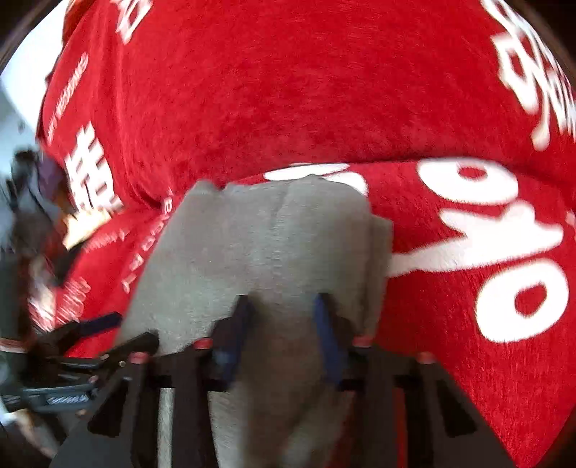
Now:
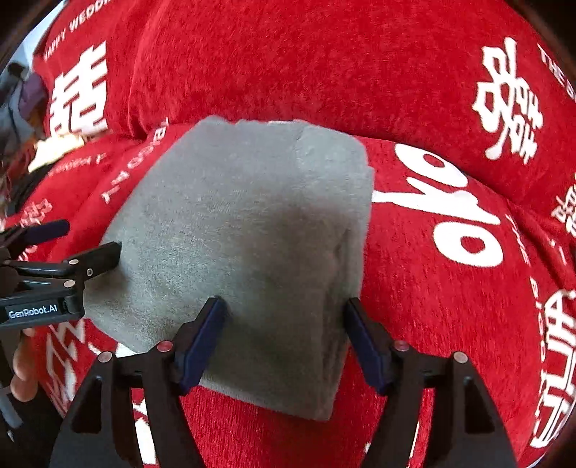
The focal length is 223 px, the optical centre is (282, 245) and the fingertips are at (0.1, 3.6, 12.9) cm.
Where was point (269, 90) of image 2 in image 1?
[246, 141]
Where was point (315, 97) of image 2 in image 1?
[300, 133]
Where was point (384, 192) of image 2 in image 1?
[408, 253]
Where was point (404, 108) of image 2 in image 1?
[416, 113]
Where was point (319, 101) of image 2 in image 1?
[306, 137]
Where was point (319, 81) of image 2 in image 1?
[297, 113]
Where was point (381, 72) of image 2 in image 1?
[369, 77]
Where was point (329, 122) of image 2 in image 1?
[331, 157]
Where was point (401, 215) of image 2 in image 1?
[434, 288]
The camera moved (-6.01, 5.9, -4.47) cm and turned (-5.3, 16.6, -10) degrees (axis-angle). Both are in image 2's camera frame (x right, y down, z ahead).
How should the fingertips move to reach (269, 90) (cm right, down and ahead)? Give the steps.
Match in image 1: (246, 141)
Lens distortion: large, but it has little effect on this depth
With the camera's turn undone = (246, 141) rotated by (5.3, -16.6, 10) degrees = (195, 93)
Parallax in x = 195 - 269 = -74 px
Pixels from centre = 195 - 282 = -87 px
Depth = (focal length * move right - pixels from centre * move ahead) / parallax = (223 * (-6.01) - (-87) * (-4.47)) / (-74) = (-1340.23 - 388.89) / (-74) = -1729.12 / (-74) = 23.4 cm
Right of the camera ~ -1.7 cm
Down from the camera ~ -19.8 cm
Offset = (right, down, depth) - fingertips = (-1.7, -19.8, 23.4) - (0.1, 3.6, 12.9) = (-1.8, -23.4, 10.5) cm
Is that point where the fingertips would close? no
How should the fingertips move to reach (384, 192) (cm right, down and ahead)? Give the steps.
Match in image 1: (408, 253)
Lens distortion: too large to triangulate
Estimated depth ~ 21.5 cm
Right of the camera ~ 10.9 cm
Down from the camera ~ -5.7 cm
Offset = (right, down, depth) - fingertips = (10.9, -5.7, 21.5) - (0.1, 3.6, 12.9) = (10.8, -9.3, 8.6) cm
Is that point where the fingertips would close? no
